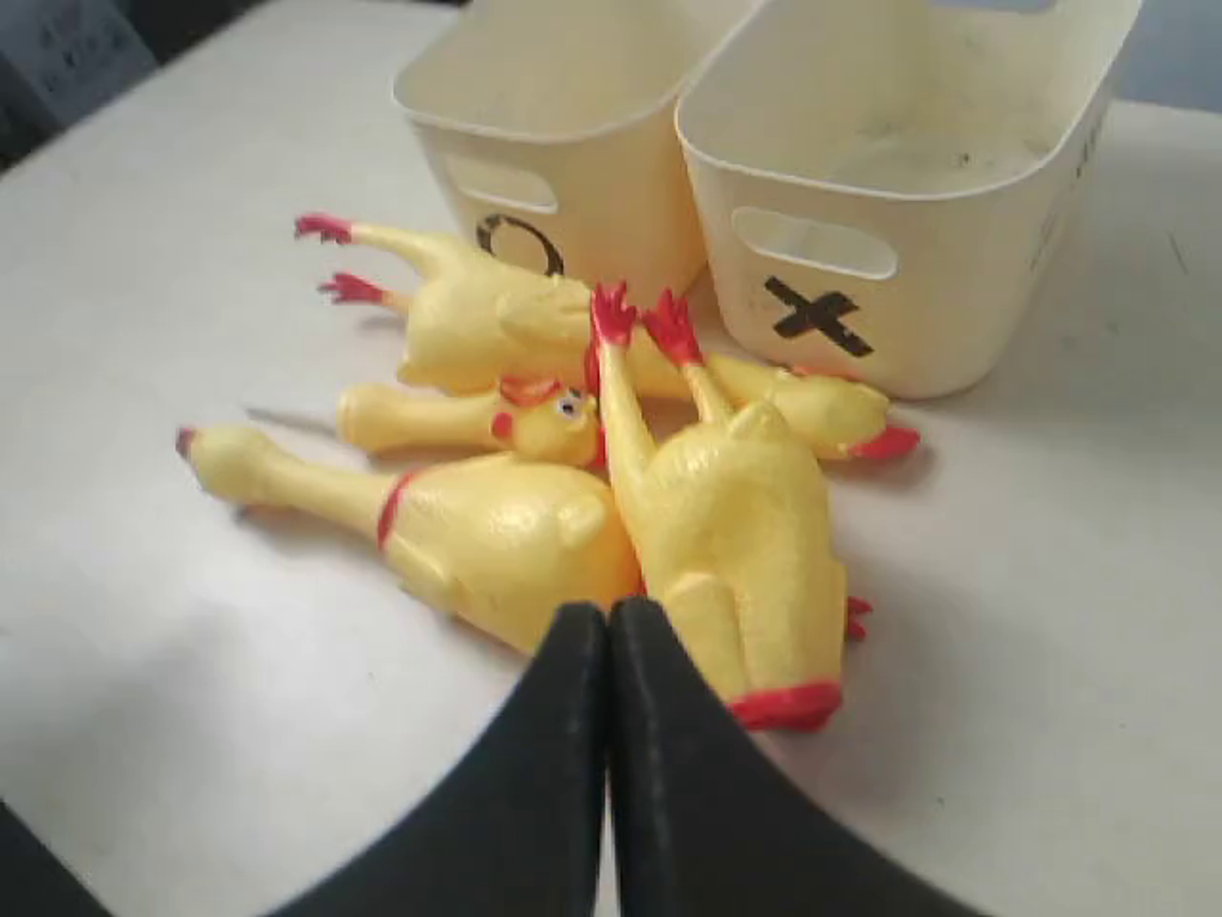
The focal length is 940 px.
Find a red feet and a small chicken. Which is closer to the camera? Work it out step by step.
Red feet: pixel (669, 323), depth ≈ 48.5 cm
Small chicken: pixel (722, 505), depth ≈ 36.7 cm
Compare the depths: 36.7 < 48.5
Closer to the camera: small chicken
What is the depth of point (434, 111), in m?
0.569
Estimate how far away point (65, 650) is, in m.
0.504
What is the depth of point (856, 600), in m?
0.415
